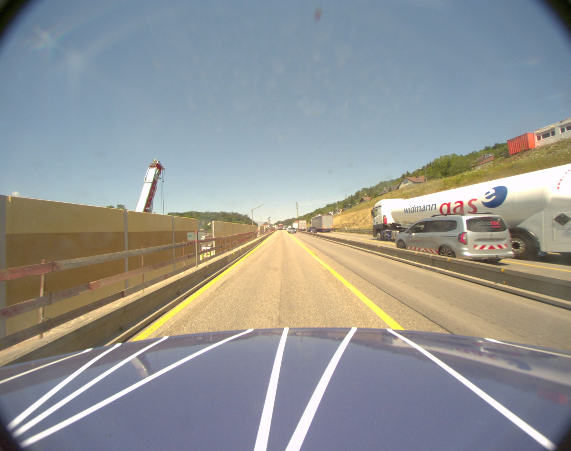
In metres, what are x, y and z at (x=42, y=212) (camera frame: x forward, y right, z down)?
(7.46, -9.09, -0.58)

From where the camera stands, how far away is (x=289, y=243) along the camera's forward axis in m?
19.2

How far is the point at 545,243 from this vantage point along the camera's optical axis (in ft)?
22.4

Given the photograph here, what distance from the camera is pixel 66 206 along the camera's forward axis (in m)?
8.36

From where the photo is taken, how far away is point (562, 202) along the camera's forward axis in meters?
6.40

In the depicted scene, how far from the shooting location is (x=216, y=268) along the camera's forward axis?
6.89m

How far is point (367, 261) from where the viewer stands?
8788 mm

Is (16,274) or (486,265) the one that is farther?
(16,274)

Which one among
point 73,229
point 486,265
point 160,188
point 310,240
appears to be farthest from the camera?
point 160,188

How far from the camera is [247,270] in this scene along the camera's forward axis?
311 inches

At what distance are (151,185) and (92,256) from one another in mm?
15329

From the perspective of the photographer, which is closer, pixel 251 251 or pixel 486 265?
pixel 486 265

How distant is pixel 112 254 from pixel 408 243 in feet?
48.5

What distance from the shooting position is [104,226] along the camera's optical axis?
10049 millimetres

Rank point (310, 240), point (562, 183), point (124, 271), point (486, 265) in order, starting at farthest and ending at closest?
point (310, 240) > point (124, 271) > point (562, 183) > point (486, 265)

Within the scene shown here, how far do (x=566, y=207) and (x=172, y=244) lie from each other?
20522 millimetres

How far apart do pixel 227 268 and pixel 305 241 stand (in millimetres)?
13774

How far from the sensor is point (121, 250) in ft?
36.0

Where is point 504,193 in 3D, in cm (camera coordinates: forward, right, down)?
(817, 886, -141)

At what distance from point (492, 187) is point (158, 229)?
19.1m

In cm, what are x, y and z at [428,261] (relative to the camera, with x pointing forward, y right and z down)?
(638, 450, 107)

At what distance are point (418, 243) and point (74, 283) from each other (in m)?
14.8

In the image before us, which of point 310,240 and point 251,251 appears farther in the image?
point 310,240
